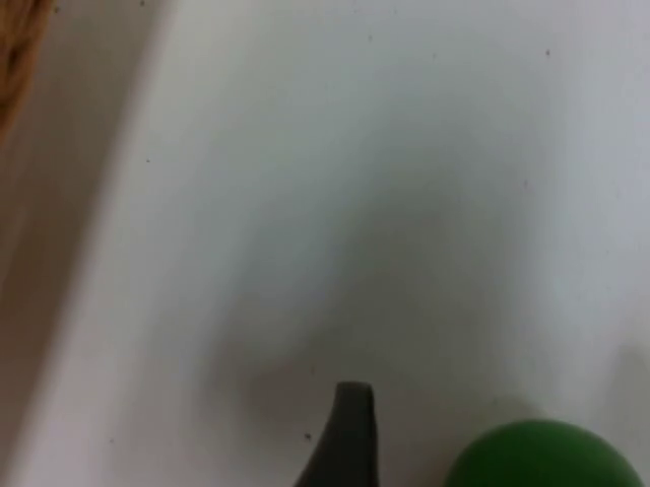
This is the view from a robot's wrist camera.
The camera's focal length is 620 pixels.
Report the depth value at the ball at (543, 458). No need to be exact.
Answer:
Around 0.13 m
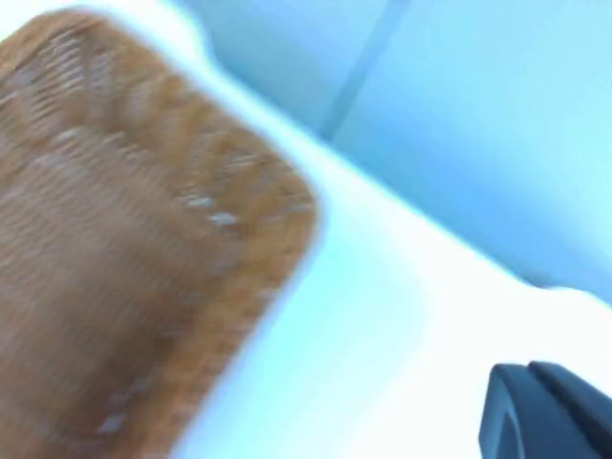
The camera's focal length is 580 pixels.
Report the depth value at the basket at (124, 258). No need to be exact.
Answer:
Around 0.42 m
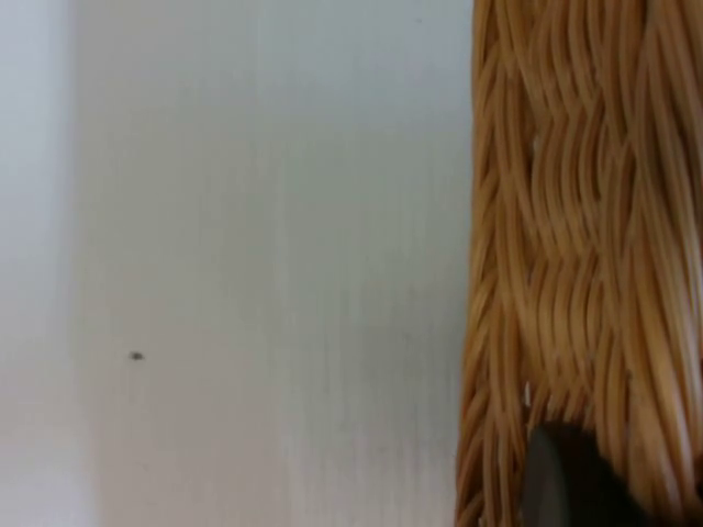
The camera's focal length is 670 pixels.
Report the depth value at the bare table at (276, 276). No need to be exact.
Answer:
Around 0.18 m
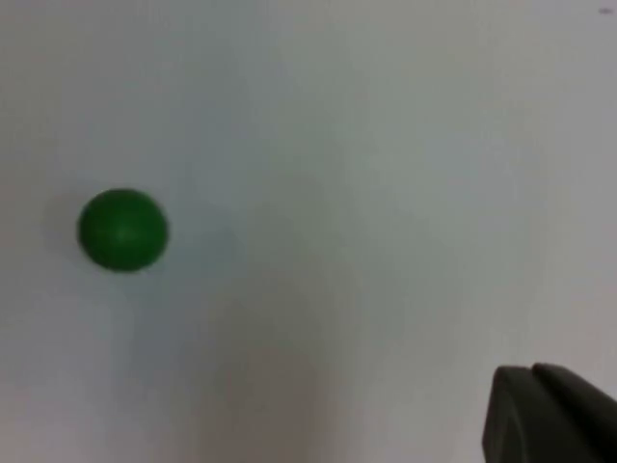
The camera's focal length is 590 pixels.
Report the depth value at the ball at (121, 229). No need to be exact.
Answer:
Around 0.29 m
